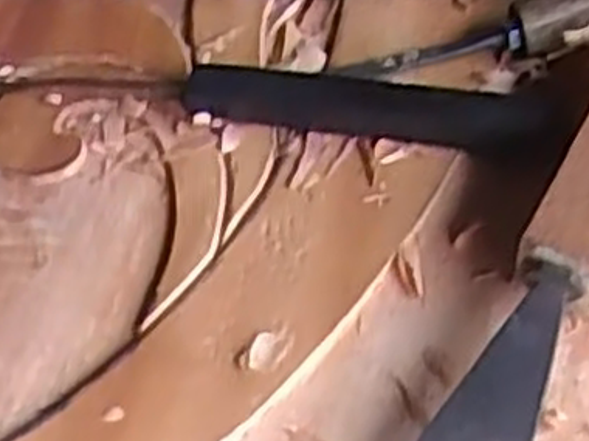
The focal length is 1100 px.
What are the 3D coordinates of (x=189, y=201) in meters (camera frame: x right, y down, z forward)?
(-0.041, -0.007, 0.431)

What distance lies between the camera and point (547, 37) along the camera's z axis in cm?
45.5

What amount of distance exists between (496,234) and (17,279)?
18.1 cm

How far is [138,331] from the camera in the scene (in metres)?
0.40

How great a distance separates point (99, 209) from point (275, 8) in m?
0.13

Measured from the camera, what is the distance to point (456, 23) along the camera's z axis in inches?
19.37

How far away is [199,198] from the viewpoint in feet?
1.41

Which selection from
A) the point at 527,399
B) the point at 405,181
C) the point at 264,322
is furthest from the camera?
the point at 405,181

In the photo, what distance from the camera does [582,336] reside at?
388 mm

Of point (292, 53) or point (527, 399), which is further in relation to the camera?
point (292, 53)

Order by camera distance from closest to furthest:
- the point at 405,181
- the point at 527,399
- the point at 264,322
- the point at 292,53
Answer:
1. the point at 527,399
2. the point at 264,322
3. the point at 405,181
4. the point at 292,53

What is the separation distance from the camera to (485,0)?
0.49 m

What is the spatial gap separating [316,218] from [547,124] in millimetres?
98

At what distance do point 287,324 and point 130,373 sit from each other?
0.190ft

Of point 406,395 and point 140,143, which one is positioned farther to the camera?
point 140,143

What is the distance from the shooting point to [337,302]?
0.40 metres

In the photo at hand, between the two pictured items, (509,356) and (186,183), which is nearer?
(509,356)

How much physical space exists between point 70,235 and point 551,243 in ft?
0.60

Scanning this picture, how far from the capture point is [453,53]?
0.47 meters

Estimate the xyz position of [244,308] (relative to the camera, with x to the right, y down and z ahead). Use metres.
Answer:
(-0.018, 0.032, 0.397)

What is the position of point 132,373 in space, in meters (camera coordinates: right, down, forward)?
(-0.057, 0.054, 0.385)

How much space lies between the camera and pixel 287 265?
40.9 cm

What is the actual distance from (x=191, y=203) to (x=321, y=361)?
88mm
